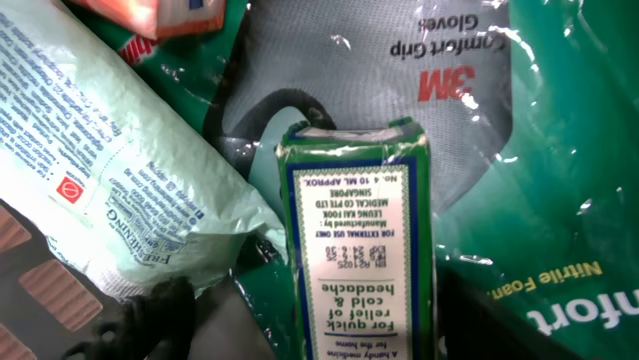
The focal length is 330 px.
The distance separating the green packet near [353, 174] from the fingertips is 2 inches.
